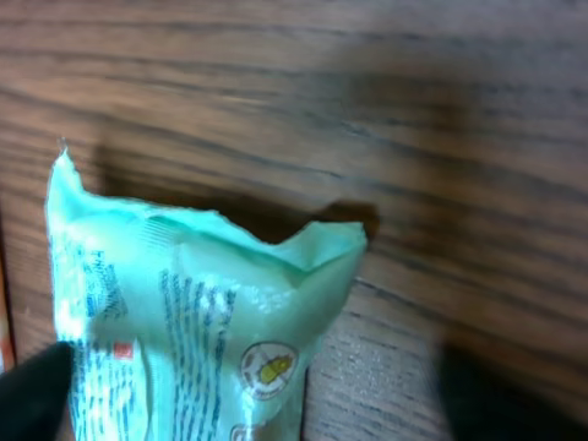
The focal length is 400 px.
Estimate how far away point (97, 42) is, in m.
0.105
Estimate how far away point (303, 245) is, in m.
0.081
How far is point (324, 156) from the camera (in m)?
0.094
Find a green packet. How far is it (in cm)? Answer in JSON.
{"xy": [197, 308], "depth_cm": 8.2}
